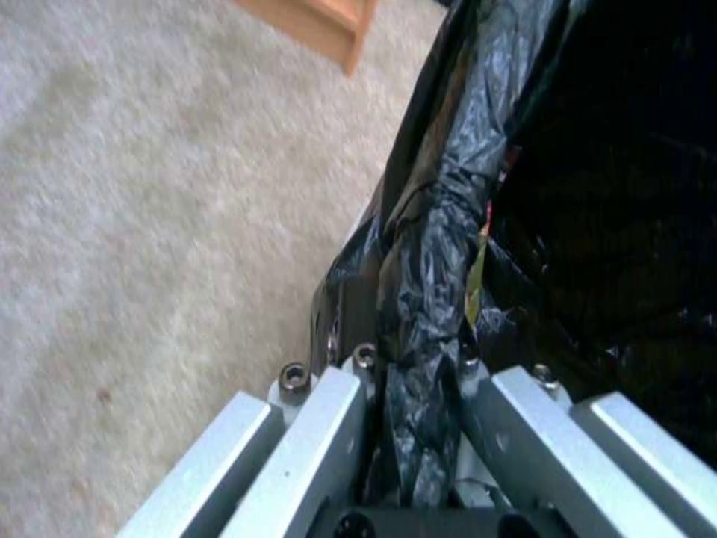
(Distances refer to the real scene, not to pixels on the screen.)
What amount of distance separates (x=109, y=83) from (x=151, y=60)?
0.179 feet

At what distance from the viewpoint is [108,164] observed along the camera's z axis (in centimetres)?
37.0

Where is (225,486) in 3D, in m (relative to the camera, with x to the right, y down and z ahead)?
(-0.024, 0.030, 0.067)

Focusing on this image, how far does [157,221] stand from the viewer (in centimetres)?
36.8

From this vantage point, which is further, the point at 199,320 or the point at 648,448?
the point at 199,320

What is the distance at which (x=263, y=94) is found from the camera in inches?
19.21

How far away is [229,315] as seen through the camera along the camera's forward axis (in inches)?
14.18

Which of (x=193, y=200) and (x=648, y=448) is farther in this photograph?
(x=193, y=200)

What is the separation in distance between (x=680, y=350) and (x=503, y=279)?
8.7cm

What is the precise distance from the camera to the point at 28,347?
288 mm

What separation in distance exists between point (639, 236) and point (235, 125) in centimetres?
41.6

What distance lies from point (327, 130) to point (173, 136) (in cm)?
19.6

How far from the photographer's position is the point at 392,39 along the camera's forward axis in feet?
2.17

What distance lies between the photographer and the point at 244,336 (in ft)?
1.17

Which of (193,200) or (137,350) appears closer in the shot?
(137,350)

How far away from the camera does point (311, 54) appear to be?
0.56 meters

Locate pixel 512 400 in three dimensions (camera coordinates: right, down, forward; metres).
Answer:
(0.034, 0.022, 0.080)

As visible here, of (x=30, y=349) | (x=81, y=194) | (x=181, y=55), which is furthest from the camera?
(x=181, y=55)

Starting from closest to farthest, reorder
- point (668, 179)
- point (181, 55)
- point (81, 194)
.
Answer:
1. point (668, 179)
2. point (81, 194)
3. point (181, 55)

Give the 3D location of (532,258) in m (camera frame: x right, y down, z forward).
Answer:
(0.108, -0.004, 0.224)

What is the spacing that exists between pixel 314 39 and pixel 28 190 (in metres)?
0.38

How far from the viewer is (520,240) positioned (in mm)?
229

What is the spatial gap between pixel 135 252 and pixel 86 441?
0.426 ft
